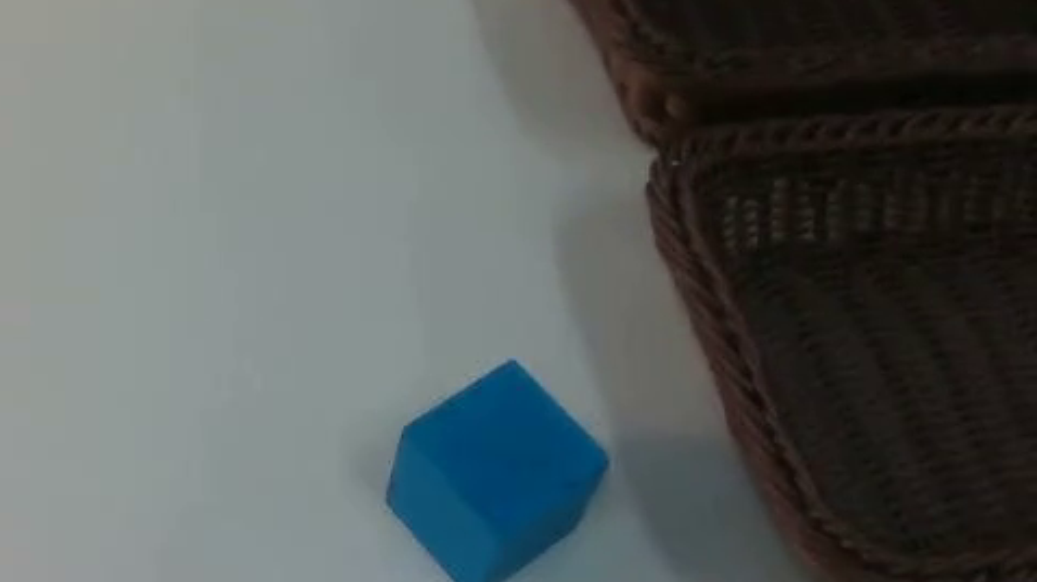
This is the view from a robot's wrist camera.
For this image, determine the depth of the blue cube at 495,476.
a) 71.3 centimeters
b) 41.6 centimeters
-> b
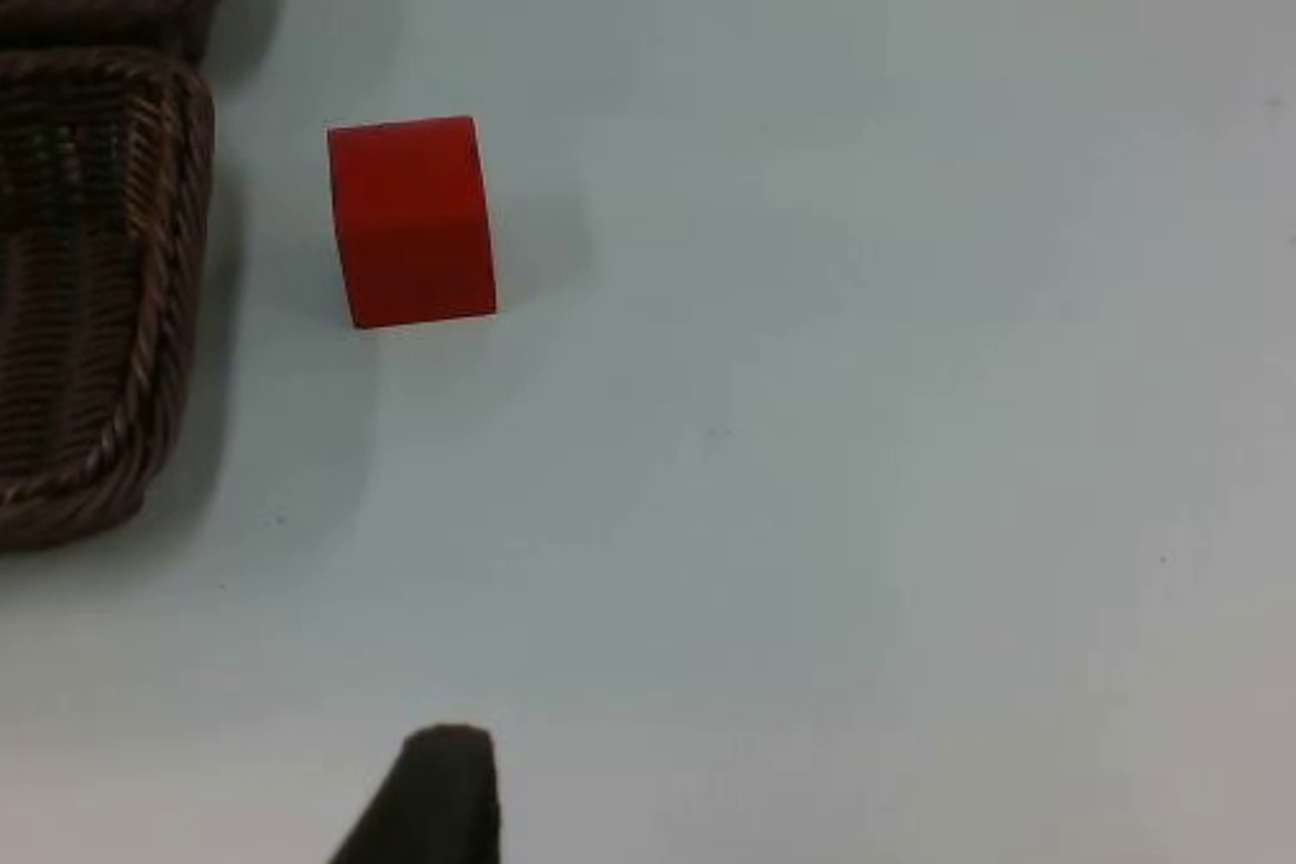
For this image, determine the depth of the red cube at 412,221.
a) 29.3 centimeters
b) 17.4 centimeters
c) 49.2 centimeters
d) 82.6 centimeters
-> c
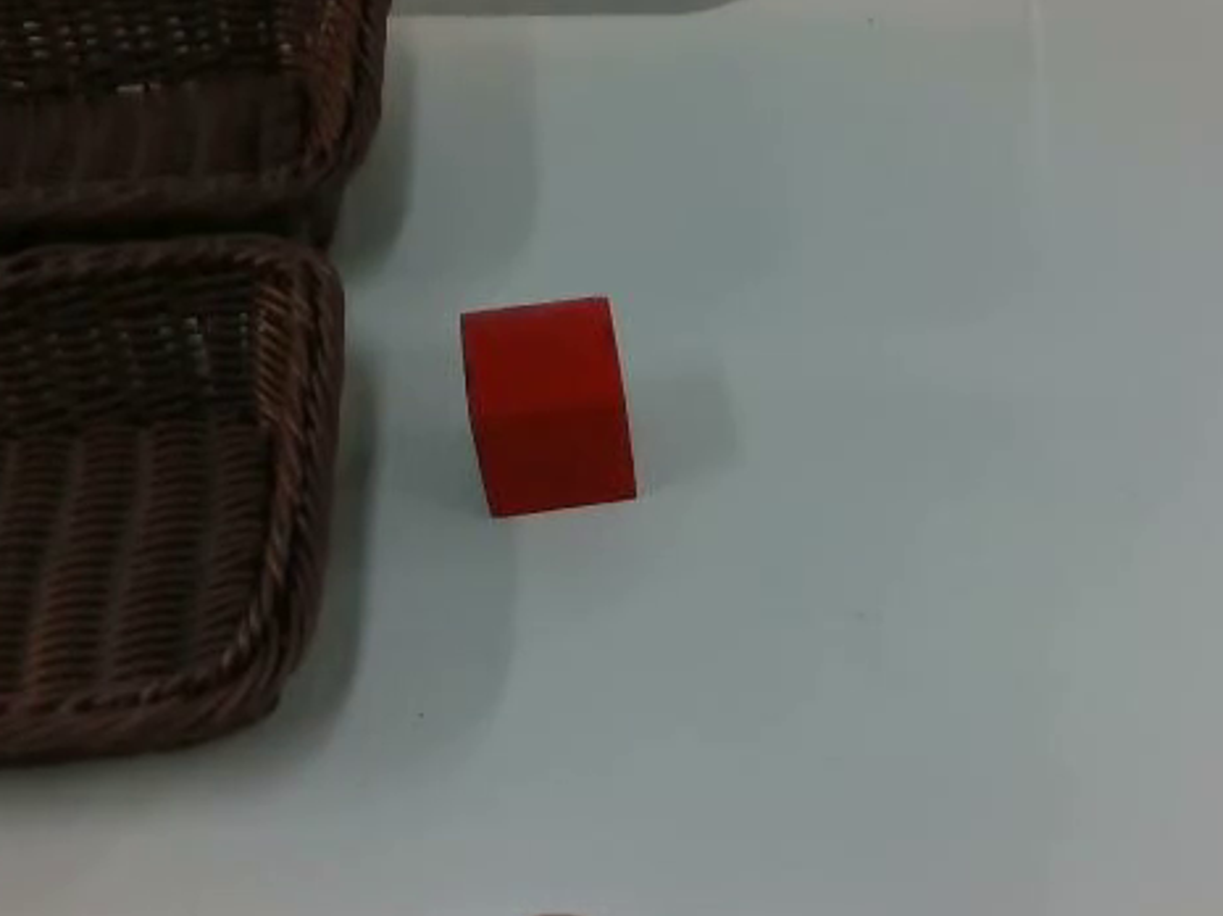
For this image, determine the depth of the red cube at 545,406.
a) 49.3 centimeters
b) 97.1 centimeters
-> a
